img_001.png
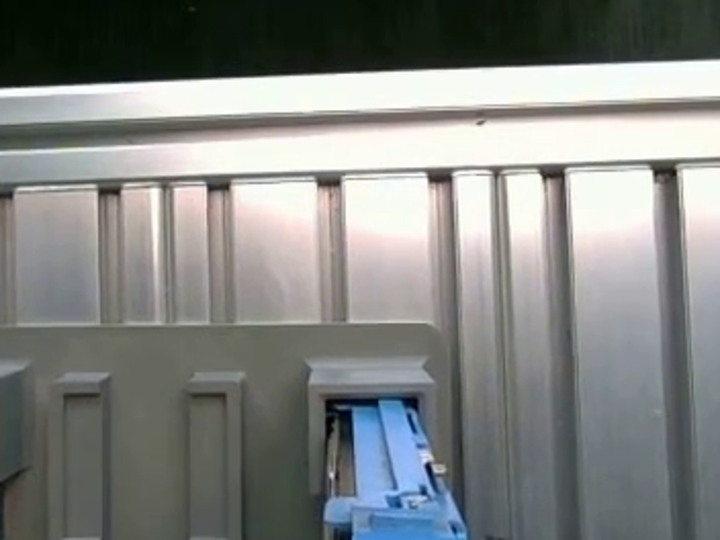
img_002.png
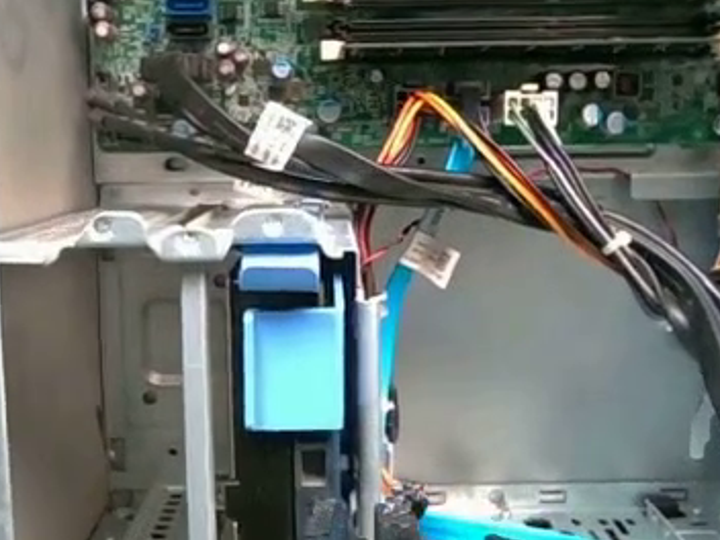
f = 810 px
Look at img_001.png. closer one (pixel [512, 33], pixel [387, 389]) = Pixel [387, 389].
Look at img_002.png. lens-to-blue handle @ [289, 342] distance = 17.2 cm.
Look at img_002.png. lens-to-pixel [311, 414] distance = 17.5 cm.
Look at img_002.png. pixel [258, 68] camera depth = 29.7 cm.
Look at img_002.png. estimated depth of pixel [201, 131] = 24.8 cm.
